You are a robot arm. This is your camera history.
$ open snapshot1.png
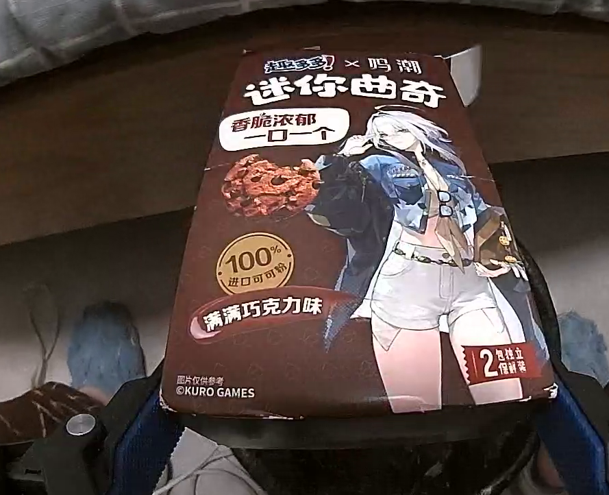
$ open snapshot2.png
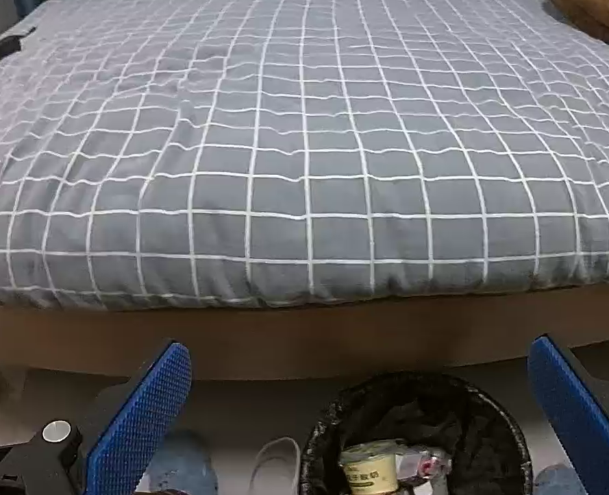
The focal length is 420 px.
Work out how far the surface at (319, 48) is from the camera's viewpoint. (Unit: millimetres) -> about 537 mm
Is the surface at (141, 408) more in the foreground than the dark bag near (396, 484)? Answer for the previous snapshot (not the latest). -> yes
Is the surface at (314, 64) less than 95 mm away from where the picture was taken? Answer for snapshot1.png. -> no
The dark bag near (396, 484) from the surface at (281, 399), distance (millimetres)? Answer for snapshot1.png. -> about 263 mm
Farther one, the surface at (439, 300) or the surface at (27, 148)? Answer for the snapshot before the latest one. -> the surface at (27, 148)
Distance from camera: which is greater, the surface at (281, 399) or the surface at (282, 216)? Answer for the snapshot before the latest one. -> the surface at (282, 216)
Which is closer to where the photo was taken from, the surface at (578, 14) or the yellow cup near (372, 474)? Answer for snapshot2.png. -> the yellow cup near (372, 474)
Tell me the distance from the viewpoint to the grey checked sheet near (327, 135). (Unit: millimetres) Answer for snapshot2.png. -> about 393 mm
